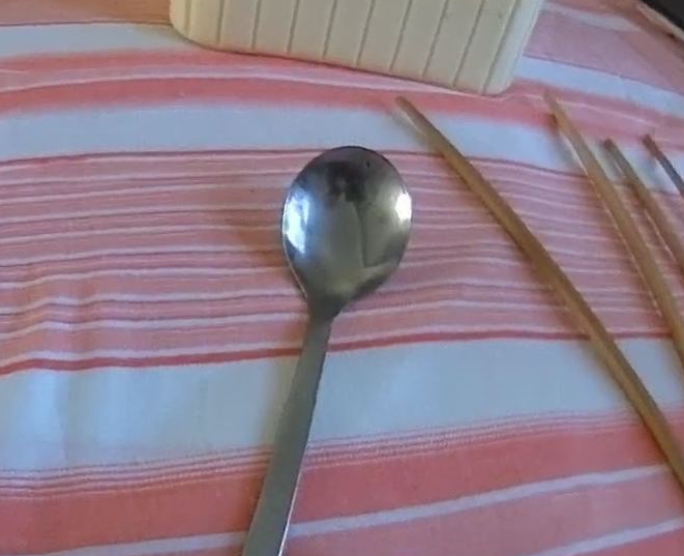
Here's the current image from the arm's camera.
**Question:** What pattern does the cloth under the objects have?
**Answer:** Stripes of different widths

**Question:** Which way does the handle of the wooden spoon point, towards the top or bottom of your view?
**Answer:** Towards the bottom, but the spoon is shiny metal, not wooden.

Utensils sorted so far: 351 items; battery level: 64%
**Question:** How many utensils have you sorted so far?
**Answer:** 351 items

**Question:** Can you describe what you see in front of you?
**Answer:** A shiny metal spoon lies on a pink and white striped cloth, with its handle running out of the bottom of the view. Several thin, light brown sticks lie to its right. At the top is part of a cream-coloured object with ridged sides.

**Question:** Roughly how far is the point at [310, 142] from the metal spoon at pixel [300, 446] in the actual scene?
**Answer:** 0.117 m.

**Question:** Camera-to-point at [375, 351] range?
**Answer:** 0.161 m.

